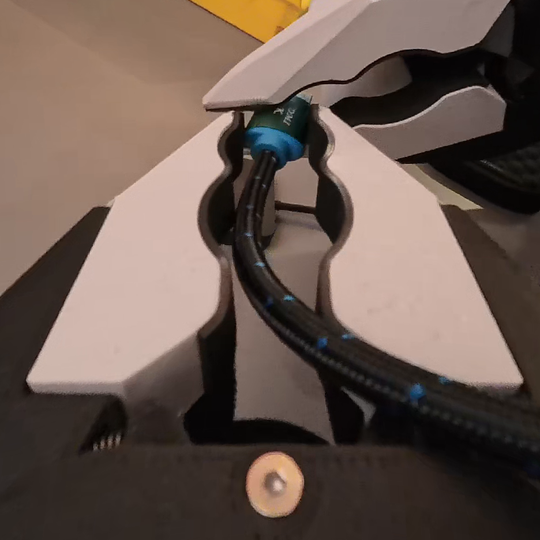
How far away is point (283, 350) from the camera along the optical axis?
0.822ft

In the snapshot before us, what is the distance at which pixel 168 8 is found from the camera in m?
0.384

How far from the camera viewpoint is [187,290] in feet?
0.260

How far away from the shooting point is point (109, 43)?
13.21 inches

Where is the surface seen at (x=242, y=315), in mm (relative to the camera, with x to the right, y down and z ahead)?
(-14, 20, 254)

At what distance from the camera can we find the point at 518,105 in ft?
0.499

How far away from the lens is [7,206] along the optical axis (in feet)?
0.810

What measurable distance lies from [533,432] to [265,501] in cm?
3.3

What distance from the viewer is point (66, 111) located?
290 millimetres

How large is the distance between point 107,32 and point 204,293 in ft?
1.147

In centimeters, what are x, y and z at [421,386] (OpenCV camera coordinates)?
(2.0, 1.4, 6.6)

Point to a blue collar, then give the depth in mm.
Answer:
(277,147), 132 mm

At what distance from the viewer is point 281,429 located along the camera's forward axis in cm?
23.1
